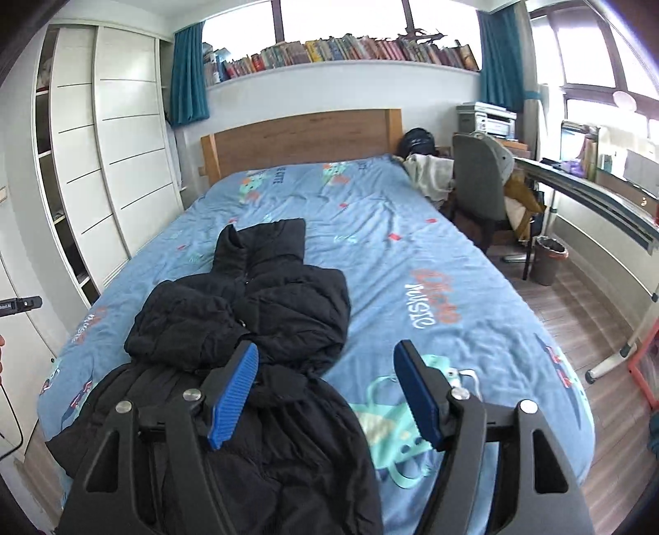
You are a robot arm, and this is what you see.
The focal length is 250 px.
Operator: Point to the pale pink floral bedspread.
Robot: Pale pink floral bedspread not found
Operator: What's the distance from my viewpoint to the headboard (m)?
Robot: 1.7
Operator: What distance is the surface at x=463, y=84 from the camera at (m)?
Robot: 1.3
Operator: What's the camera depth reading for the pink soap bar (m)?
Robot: Not visible
